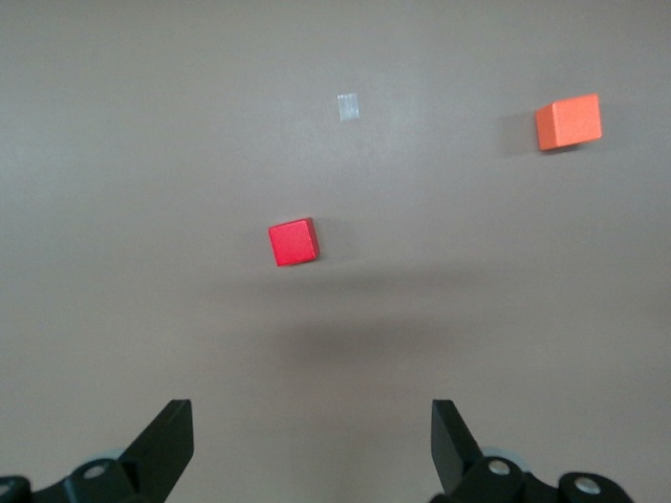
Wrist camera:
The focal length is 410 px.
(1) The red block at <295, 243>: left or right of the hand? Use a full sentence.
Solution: To bring the tool in line with the red block at <295, 243>, nudge it left.
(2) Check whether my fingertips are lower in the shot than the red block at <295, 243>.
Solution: Yes.
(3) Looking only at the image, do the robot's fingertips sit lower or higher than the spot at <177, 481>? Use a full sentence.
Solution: In the image, the robot's fingertips appear higher than the spot at <177, 481>.
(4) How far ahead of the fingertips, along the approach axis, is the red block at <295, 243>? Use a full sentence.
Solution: The gripper's remaining advance to be level with the red block at <295, 243> is 12.8 in.
